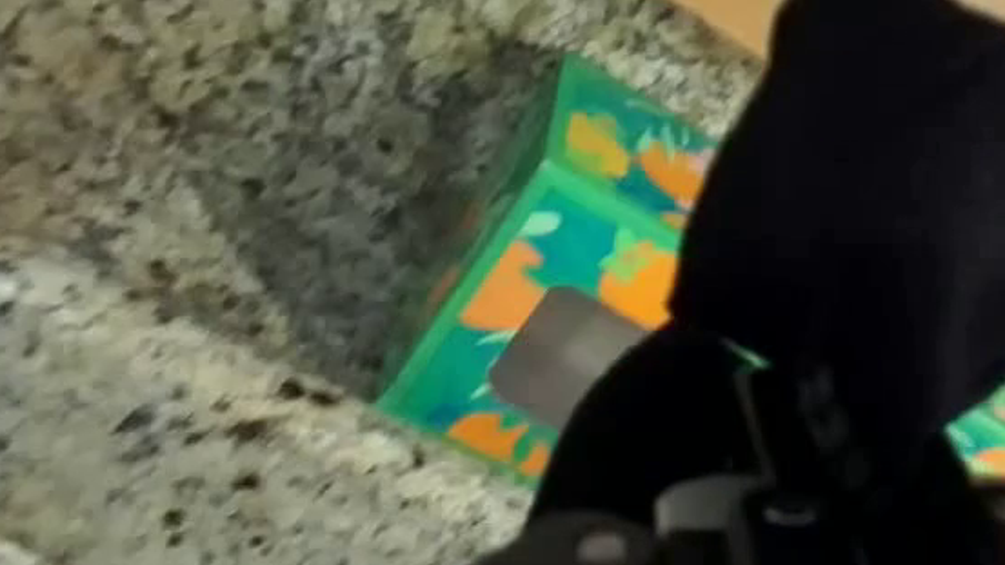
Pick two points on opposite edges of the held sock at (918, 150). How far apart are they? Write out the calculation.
Actual span ≈ 4.1 cm
Opposite edges: (824, 368), (979, 11)
Span in the image = √((979 − 824)² + (368 − 11)²) = 389 px
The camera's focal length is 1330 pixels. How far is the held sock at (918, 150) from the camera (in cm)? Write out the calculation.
Depth = focal length × actual span ÷ span in the image = 1330 × 4.1 ÷ 389 = 14.0 cm
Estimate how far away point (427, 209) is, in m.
0.534
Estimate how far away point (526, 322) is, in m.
0.448
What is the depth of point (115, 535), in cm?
48.6
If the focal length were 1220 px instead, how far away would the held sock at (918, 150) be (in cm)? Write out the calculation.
Depth = focal length × actual span ÷ span in the image = 1220 × 4.1 ÷ 389 = 12.9 cm
